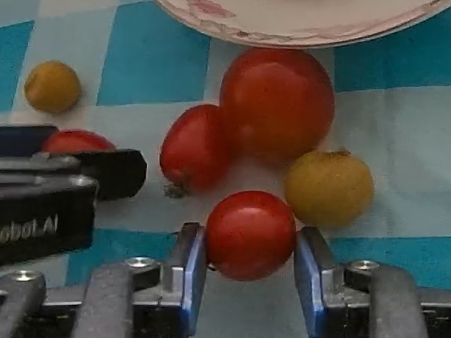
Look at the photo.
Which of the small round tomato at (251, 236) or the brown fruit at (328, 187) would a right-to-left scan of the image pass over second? the small round tomato
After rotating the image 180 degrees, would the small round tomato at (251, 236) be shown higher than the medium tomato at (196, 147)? yes
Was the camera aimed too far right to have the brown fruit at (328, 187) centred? no
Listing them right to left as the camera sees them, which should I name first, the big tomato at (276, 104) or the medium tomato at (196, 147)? the big tomato
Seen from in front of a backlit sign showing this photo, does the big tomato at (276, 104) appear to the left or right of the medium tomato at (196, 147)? right
